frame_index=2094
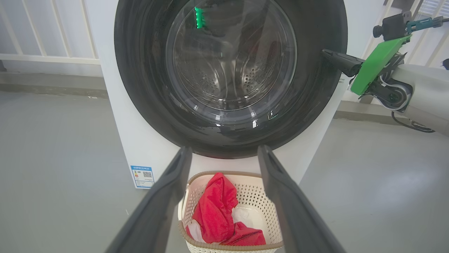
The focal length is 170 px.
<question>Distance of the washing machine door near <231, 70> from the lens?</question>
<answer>~414 millimetres</answer>
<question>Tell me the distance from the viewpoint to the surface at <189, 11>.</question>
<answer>~334 millimetres</answer>
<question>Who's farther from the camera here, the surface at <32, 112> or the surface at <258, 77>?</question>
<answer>the surface at <32, 112></answer>
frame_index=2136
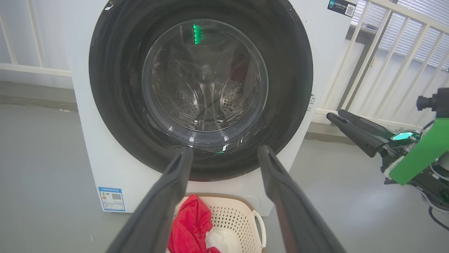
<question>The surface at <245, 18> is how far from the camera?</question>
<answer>~324 millimetres</answer>
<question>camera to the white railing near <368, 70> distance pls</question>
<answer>~1376 millimetres</answer>
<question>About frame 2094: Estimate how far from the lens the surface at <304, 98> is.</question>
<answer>~389 millimetres</answer>
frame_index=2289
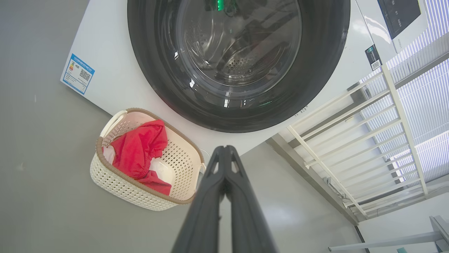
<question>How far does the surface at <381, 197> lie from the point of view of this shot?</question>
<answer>~1954 millimetres</answer>
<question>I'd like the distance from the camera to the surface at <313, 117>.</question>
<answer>~1594 millimetres</answer>
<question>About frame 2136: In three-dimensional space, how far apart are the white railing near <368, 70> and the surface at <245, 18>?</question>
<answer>~1581 millimetres</answer>
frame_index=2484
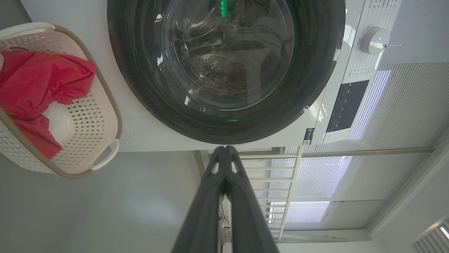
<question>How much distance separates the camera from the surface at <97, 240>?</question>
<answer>~529 millimetres</answer>
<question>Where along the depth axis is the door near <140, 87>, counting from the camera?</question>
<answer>~400 millimetres</answer>
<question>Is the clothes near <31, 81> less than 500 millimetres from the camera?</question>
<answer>yes</answer>
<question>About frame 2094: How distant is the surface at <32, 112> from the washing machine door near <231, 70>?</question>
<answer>~1286 millimetres</answer>
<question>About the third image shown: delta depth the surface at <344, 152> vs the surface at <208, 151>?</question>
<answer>~1126 millimetres</answer>
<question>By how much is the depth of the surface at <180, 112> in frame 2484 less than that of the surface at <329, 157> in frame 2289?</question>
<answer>1371 millimetres</answer>
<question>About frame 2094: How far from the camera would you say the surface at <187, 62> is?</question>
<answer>~412 millimetres</answer>
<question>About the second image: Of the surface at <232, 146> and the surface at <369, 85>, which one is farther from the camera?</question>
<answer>the surface at <369, 85></answer>
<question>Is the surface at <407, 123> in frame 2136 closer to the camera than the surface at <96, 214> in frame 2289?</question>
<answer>no</answer>
